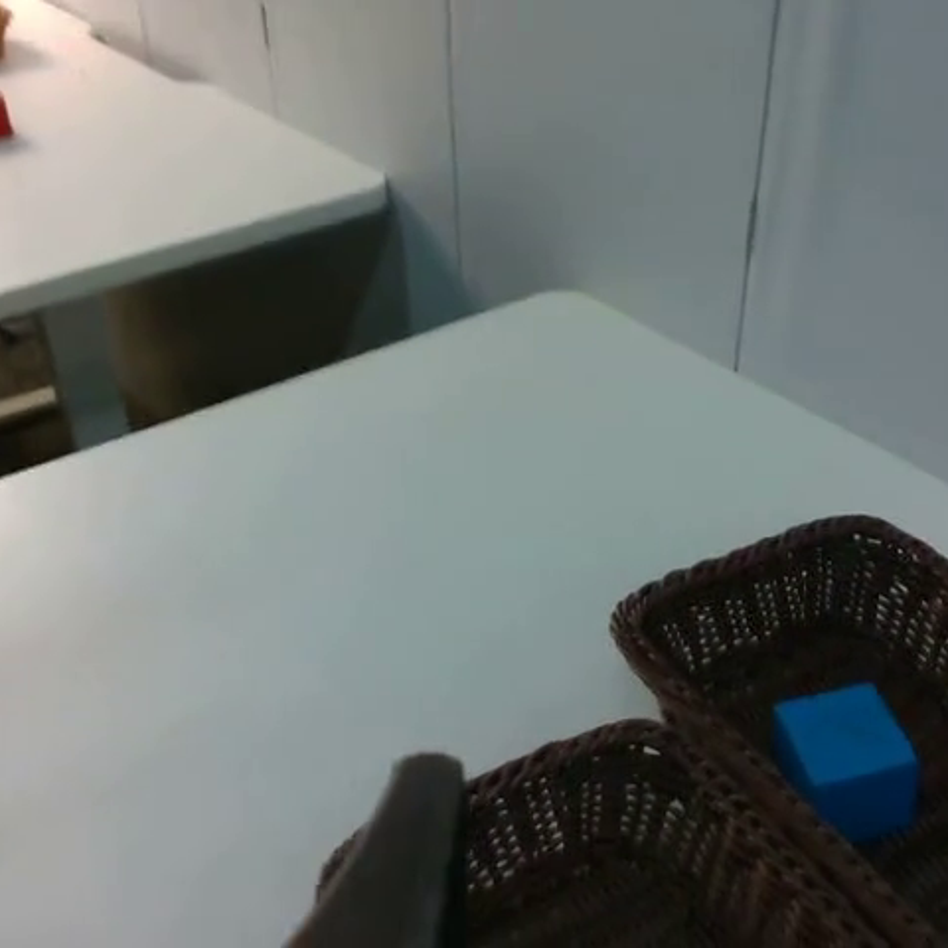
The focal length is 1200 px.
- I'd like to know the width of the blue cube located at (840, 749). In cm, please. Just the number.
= 5.6
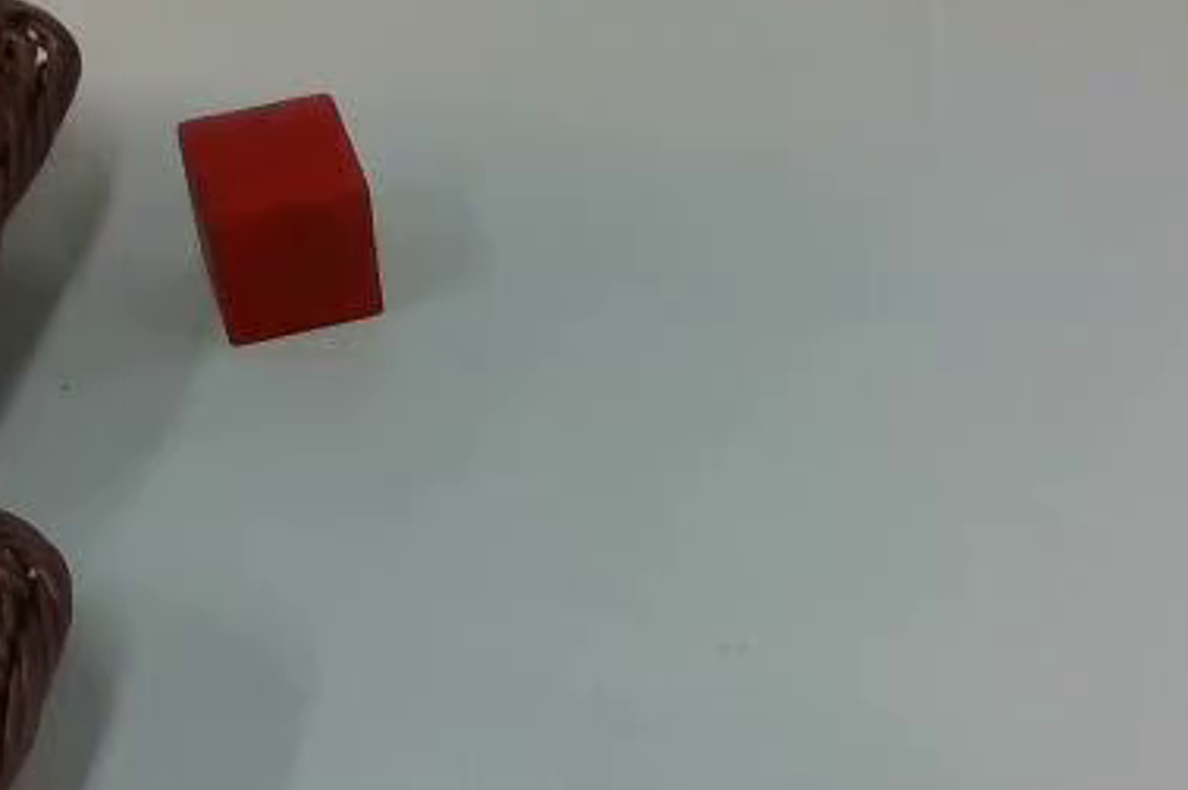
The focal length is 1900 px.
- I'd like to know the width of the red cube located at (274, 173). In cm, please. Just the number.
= 4.9
